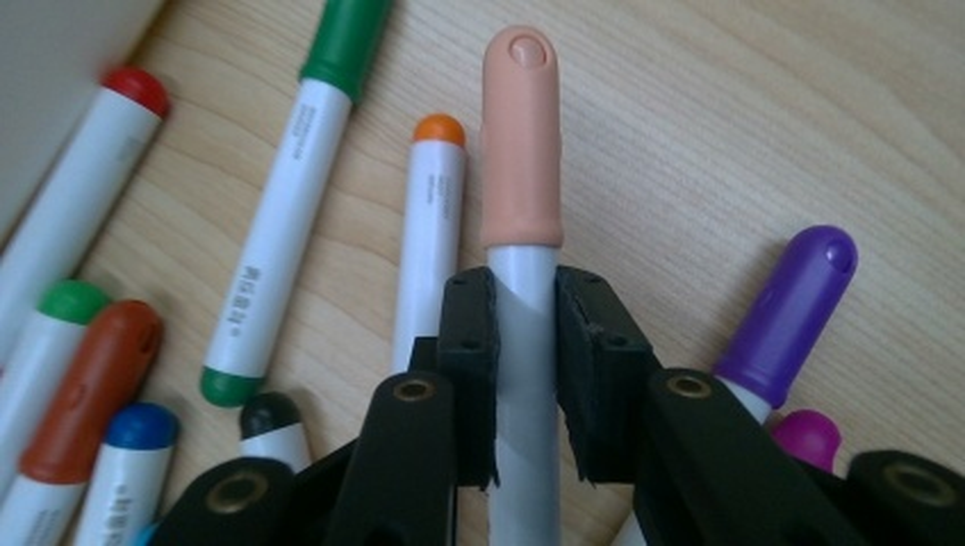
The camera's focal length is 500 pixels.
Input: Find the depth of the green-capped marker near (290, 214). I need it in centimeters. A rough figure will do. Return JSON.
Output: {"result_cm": 13}
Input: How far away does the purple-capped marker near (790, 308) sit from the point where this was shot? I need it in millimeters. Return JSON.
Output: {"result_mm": 115}
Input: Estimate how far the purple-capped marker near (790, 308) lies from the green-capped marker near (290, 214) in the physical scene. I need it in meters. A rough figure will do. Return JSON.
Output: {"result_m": 0.13}
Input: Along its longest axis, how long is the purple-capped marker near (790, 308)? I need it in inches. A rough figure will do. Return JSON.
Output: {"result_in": 2}
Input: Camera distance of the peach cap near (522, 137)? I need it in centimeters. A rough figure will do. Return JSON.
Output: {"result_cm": 9}
